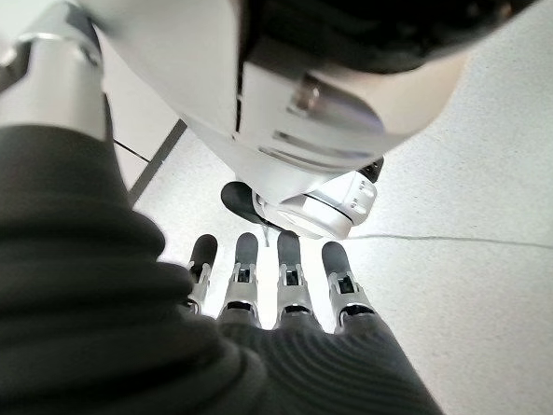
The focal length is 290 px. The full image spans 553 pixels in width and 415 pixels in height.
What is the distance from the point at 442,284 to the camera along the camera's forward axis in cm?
64.7

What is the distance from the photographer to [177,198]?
1.887 ft

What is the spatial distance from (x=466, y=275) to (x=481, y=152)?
0.269 meters

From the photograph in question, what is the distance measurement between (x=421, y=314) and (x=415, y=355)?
0.077m

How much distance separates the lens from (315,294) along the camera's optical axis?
23.96 inches

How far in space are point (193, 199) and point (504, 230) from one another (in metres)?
0.659

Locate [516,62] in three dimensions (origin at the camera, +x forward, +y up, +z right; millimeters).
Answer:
(720, 345, 560)

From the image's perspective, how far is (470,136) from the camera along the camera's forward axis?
681 millimetres

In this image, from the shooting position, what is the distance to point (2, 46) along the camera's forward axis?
22.2 centimetres

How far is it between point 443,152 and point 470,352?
0.408 m

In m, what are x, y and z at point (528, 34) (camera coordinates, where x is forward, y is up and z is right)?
(0.732, 0.420, 0.603)

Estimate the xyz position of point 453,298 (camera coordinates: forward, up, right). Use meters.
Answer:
(0.649, -0.182, 0.356)

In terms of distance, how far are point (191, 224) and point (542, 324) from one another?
2.466ft

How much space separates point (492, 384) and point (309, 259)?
43.2cm

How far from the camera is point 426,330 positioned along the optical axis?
636mm

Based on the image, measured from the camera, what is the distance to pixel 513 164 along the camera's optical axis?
693mm

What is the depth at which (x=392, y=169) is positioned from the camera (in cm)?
64.3

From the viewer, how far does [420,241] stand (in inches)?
25.39
